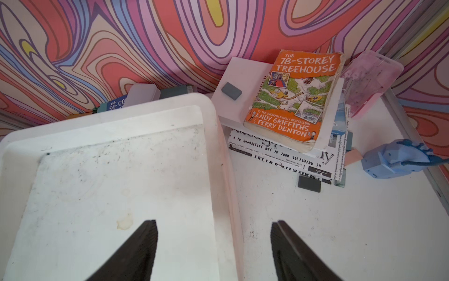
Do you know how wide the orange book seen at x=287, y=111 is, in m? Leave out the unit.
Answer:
0.133
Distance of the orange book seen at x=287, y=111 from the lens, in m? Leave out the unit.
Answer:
0.305
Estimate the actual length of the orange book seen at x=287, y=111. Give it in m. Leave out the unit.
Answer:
0.202
